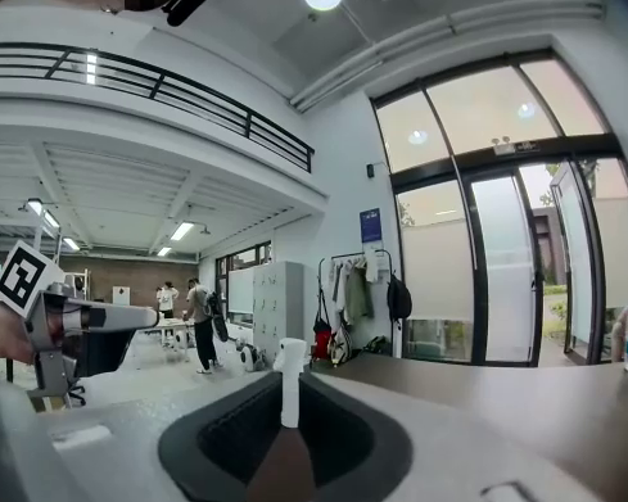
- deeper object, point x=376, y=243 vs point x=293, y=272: Point x=293, y=272
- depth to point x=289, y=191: 2.51 meters
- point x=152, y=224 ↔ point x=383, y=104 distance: 4.95 meters
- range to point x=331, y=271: 2.51 meters
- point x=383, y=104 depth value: 3.00 meters
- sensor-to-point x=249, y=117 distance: 2.40 meters
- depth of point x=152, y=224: 3.25 meters
